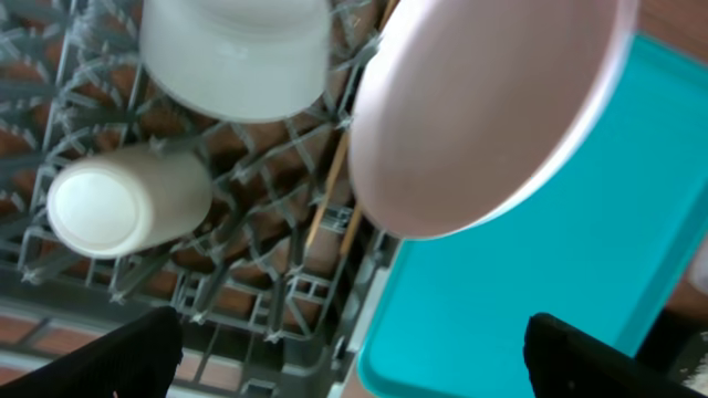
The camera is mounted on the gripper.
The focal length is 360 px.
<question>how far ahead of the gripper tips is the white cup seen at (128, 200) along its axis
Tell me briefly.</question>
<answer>About 106mm, forward only.</answer>
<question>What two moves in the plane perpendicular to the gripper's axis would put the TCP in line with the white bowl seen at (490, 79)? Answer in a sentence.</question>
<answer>To line the gripper up with the white bowl seen at (490, 79) in its own frame, it should move 79mm to the right and 44mm up.</answer>
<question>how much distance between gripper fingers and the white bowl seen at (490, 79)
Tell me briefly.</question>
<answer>173mm.</answer>
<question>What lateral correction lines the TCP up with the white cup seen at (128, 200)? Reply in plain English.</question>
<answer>124mm to the left to line up with the white cup seen at (128, 200).</answer>
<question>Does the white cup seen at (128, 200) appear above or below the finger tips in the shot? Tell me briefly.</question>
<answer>The white cup seen at (128, 200) appears above the finger tips in the shot.</answer>
